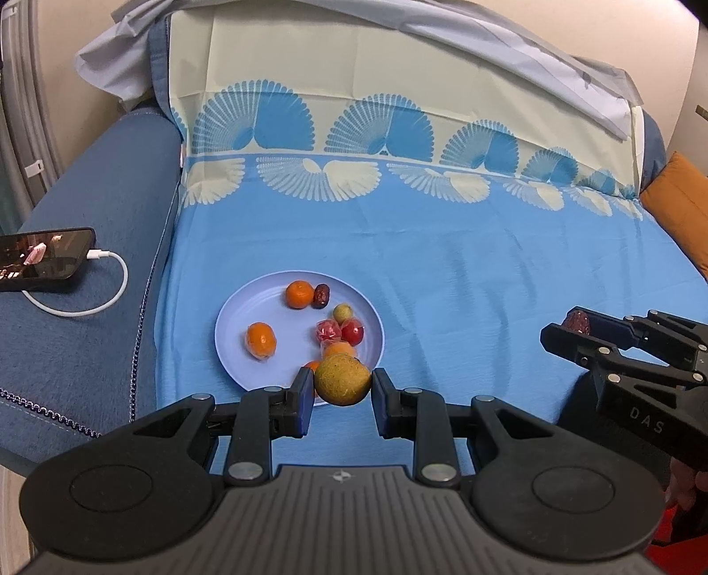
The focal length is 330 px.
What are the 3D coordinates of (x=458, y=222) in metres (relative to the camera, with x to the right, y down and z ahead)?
(0.231, -0.149, 0.632)

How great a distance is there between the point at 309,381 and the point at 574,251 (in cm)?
75.9

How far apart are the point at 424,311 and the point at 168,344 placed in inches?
13.52

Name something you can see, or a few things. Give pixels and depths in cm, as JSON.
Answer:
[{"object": "plate", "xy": [239, 319], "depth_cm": 39.7}, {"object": "blue sheet", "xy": [443, 266], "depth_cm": 53.5}]

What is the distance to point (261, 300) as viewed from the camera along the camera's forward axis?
0.424 meters

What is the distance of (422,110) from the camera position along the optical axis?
2.255 feet

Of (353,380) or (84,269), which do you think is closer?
(353,380)

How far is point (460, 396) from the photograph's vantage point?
0.367 m

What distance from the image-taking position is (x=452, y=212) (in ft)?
2.154

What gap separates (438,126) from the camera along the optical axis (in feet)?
2.365

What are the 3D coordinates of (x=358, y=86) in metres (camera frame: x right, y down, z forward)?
(0.030, -0.461, 0.620)

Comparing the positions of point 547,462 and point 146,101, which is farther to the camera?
point 146,101

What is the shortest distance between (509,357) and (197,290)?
447 millimetres

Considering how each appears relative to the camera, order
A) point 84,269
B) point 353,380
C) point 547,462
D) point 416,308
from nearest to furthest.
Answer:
1. point 547,462
2. point 353,380
3. point 84,269
4. point 416,308

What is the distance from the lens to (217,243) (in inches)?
19.89

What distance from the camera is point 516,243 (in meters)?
0.613

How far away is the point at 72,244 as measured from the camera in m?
0.230

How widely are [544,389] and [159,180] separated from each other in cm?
66.0
